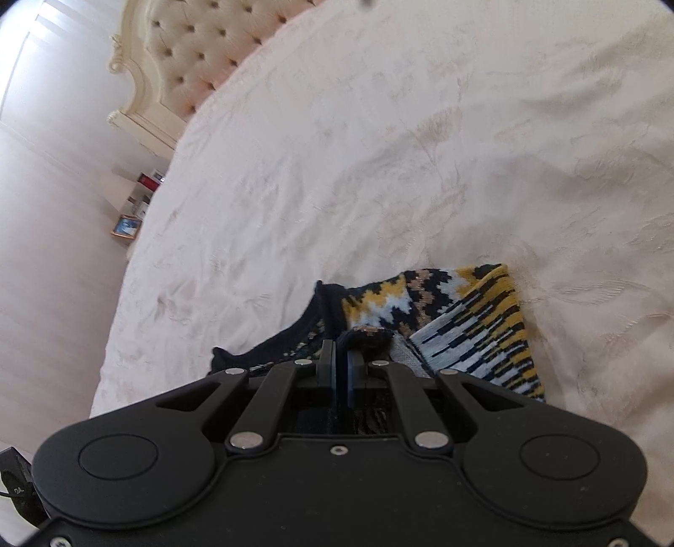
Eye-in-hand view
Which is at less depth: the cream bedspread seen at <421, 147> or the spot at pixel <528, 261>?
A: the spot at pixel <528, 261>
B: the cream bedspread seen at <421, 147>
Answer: A
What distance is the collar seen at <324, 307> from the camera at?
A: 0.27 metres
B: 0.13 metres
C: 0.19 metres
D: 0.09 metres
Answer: A
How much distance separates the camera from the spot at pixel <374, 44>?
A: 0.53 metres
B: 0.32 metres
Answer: A
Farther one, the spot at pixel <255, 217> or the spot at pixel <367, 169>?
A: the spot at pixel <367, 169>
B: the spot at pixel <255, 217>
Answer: B
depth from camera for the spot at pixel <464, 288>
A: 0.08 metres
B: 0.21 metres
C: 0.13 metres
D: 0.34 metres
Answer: B
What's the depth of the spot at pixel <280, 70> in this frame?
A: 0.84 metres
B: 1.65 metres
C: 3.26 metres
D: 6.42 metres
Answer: A
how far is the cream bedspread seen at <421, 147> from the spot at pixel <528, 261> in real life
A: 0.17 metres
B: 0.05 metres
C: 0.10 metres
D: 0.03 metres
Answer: A
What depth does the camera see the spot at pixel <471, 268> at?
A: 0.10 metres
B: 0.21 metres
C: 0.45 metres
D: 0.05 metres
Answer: B
